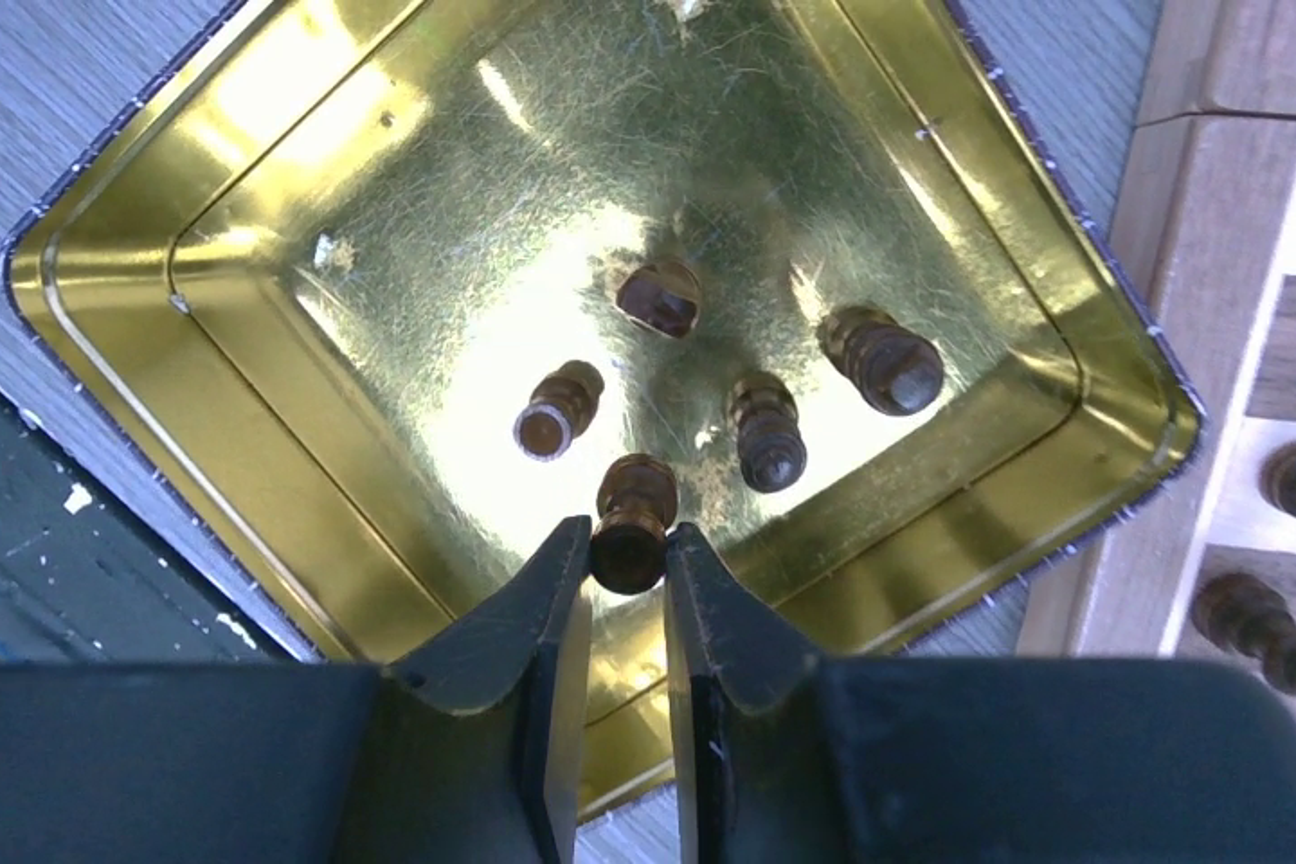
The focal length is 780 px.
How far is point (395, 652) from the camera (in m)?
0.179
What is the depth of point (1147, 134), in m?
0.167
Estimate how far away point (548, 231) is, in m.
0.186
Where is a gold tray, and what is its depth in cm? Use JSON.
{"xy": [344, 234], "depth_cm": 19.0}
